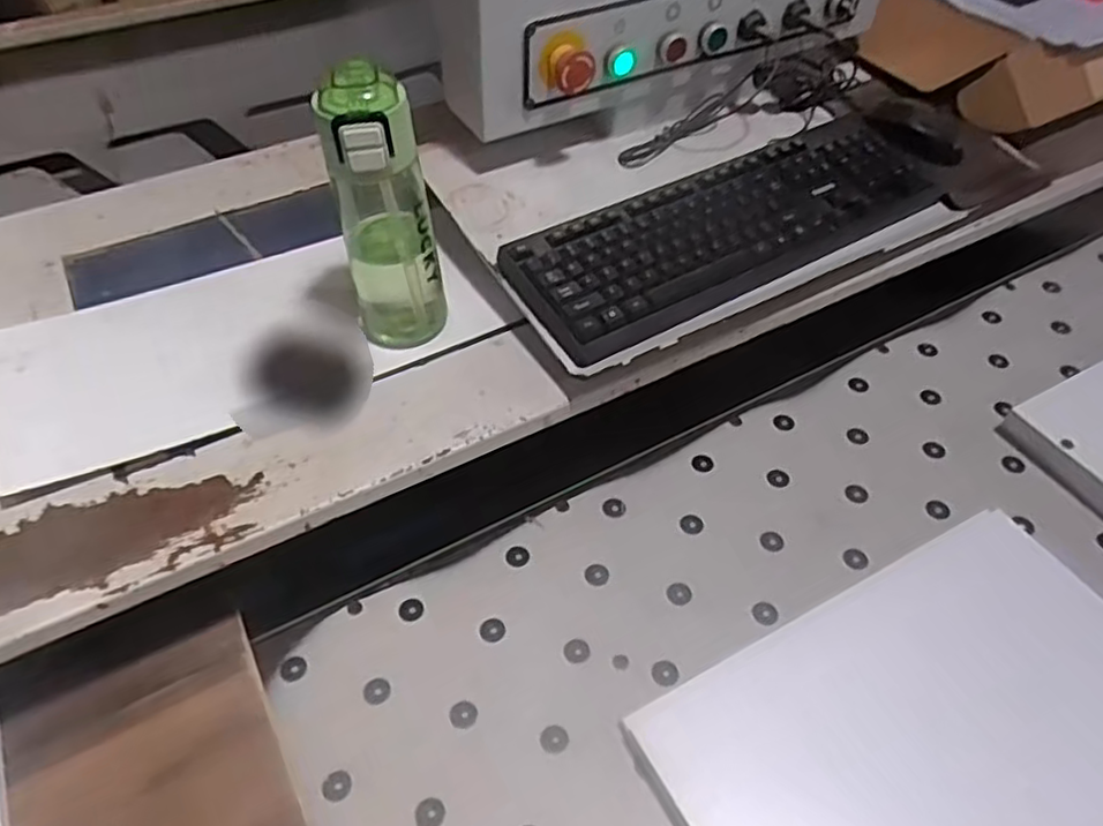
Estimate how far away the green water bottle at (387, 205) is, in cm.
61.1
